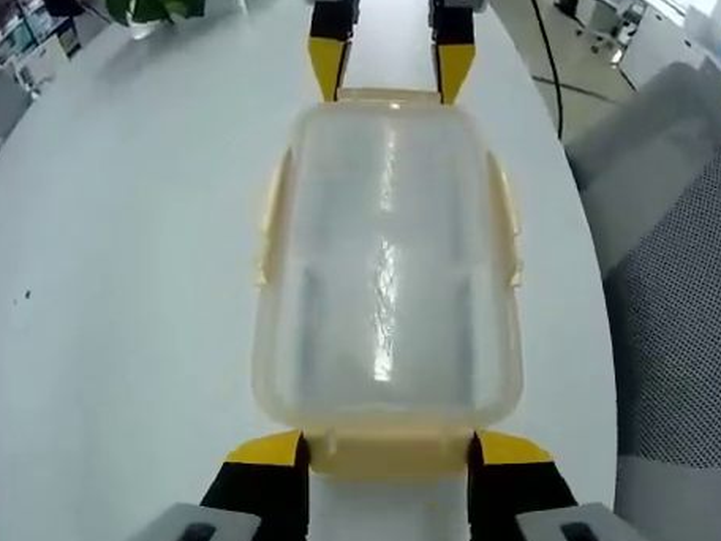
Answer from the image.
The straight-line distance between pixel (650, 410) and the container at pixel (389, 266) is 25 cm.
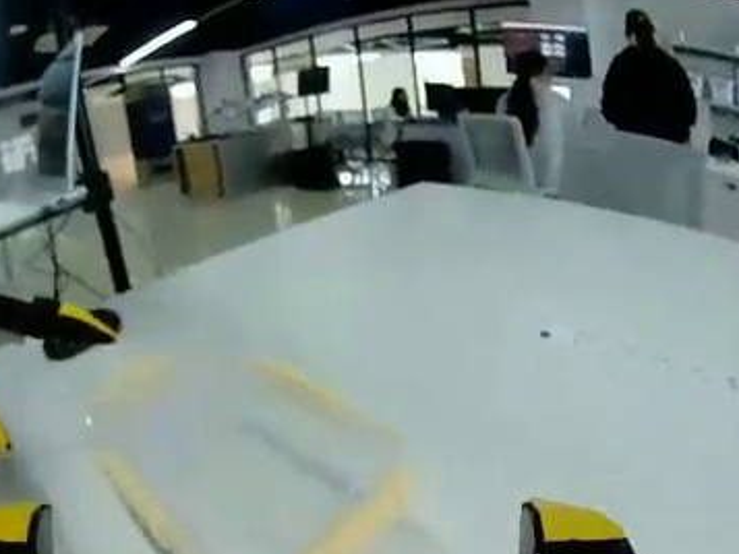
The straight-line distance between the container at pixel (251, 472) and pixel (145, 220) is 453 cm.
